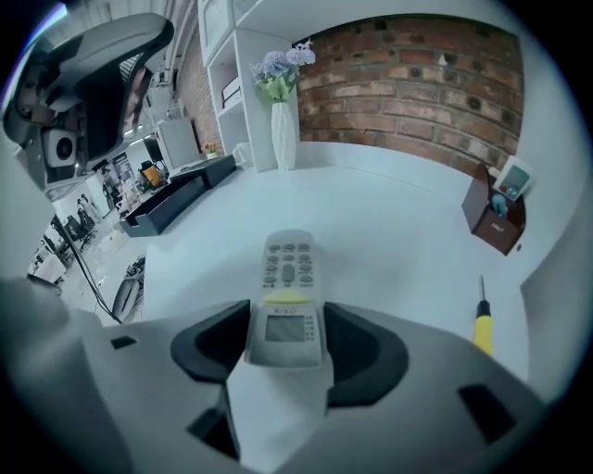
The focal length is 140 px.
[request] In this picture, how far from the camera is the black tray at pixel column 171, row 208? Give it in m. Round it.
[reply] 0.26 meters.
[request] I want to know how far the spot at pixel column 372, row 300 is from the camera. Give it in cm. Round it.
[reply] 11 centimeters.
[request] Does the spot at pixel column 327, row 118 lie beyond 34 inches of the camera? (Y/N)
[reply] N.
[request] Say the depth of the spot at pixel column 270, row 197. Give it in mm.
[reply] 292 millimeters.
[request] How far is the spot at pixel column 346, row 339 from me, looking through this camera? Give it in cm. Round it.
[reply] 6 centimeters.
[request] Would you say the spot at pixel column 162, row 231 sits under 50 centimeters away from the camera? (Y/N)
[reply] Y.
